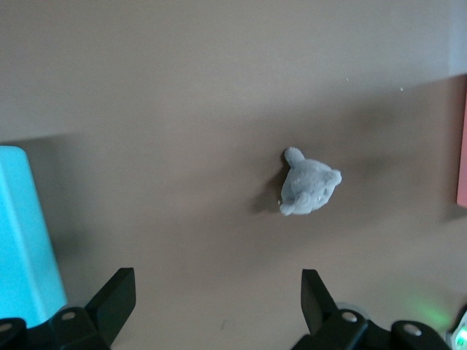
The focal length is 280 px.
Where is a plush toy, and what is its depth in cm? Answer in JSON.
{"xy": [309, 188], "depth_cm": 42.2}
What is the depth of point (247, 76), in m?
0.441
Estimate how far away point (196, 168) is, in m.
0.438
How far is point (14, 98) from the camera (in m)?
0.344
